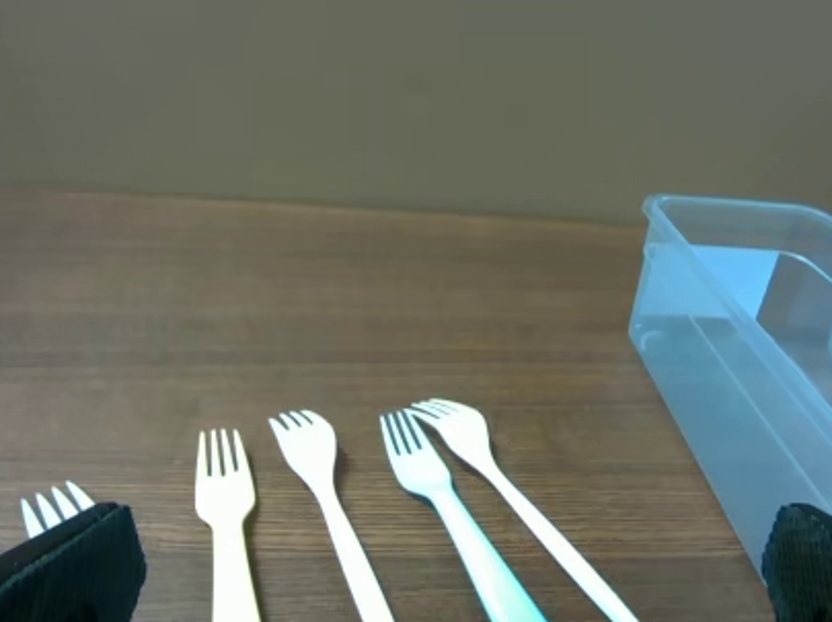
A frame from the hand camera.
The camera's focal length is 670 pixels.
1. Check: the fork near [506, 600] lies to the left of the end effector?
No
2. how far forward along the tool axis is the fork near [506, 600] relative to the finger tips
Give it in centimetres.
12.1
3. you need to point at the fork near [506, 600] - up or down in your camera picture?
down
